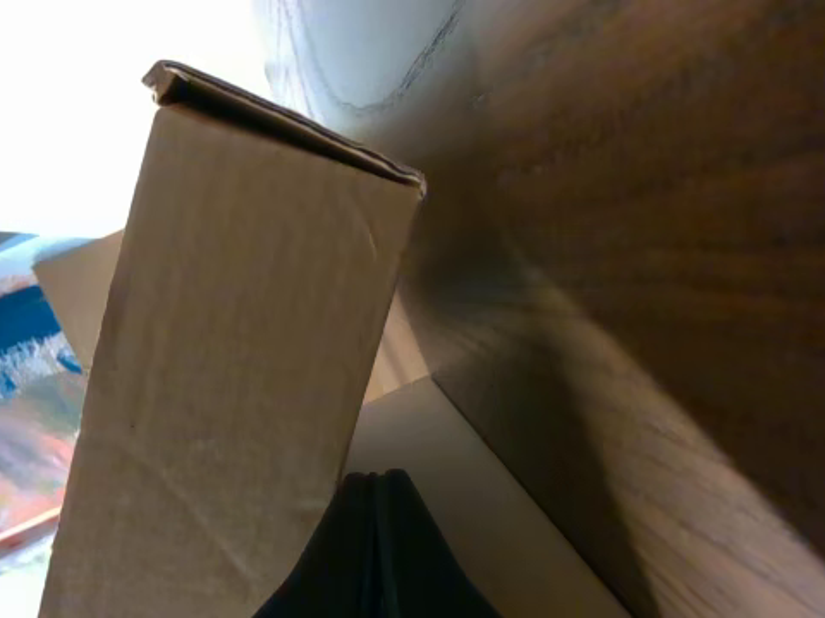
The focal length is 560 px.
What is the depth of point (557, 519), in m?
0.154
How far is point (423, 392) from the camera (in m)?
0.292
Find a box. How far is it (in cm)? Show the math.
Pixel: (274, 208)
Edges: (99, 337), (362, 389)
Size in the image = √((362 - 99)² + (389 - 337)²) = 268 px
Actual size ≈ 3.7 cm
Distance = focal length · actual size / size in the image = 560 · 3.7 / 268 = 7.7 cm
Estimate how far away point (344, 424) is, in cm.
8.3
